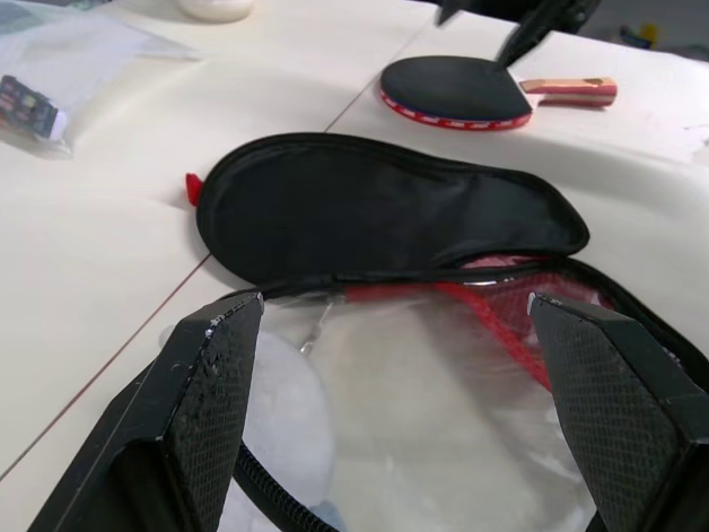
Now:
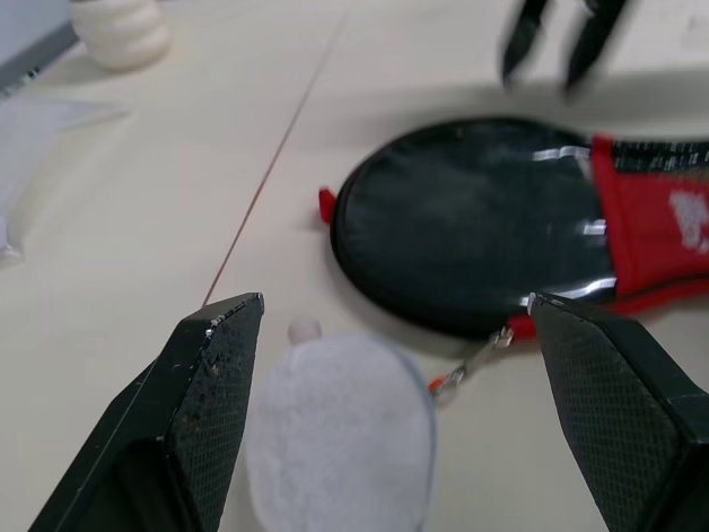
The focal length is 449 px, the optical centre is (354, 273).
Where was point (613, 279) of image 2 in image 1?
hidden
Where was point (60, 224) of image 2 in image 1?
[112, 137]
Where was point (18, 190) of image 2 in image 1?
[86, 96]
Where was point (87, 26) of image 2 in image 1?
out of view
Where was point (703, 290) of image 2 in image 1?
hidden
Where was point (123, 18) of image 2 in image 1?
out of view
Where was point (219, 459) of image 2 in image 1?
on the gripper
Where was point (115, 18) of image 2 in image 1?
out of view
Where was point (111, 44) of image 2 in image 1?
out of view
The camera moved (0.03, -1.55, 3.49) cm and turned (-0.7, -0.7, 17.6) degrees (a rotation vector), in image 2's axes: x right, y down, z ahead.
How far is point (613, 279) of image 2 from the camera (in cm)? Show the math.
In image 1: hidden, so can't triangulate
Estimated depth ≈ 21.3 cm
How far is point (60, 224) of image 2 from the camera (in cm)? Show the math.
In image 1: (112, 137)
Lens distortion: small
Without the rotation = (112, 137) rotated by (0.7, 0.7, -17.6) degrees = (88, 211)
Disparity in x = 88 − 60 = 28 px
Pixels from centre = 88 − 354 = -266 px
Depth = (focal length × move right − pixels from centre × move ahead) / disparity = (449 × 0.03 − (-266) × 3.49) / 28 = (13.47 − (-928.34)) / 28 = 941.81 / 28 = 33.6 cm
